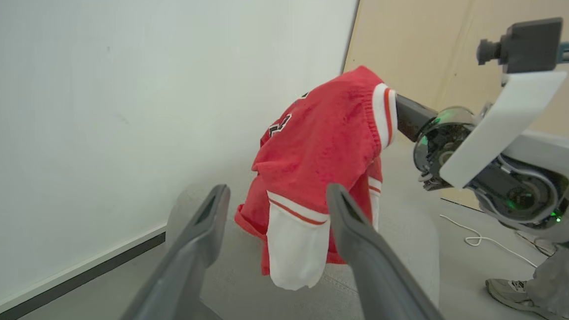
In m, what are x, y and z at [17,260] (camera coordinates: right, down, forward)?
(-0.581, 0.218, 0.457)

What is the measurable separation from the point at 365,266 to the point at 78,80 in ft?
2.106

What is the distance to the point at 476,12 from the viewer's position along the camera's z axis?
123.7 cm

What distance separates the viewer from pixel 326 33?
132.3 centimetres

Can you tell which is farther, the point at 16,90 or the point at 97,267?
the point at 97,267

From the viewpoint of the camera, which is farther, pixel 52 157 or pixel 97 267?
pixel 97 267

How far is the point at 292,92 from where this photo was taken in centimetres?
122.0

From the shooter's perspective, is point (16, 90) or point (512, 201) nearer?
point (512, 201)

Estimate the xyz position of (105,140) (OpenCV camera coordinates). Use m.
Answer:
(-0.432, -0.048, 0.558)

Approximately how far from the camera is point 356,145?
0.646ft

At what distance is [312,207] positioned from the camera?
0.203 m

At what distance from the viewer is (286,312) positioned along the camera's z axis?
389 millimetres

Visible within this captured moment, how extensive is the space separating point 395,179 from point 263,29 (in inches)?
27.41

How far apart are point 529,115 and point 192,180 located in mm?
843

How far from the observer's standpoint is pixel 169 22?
60.9 cm

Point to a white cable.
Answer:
(477, 241)

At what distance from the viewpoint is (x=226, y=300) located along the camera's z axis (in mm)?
462

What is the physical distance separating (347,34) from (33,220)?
171.2 centimetres
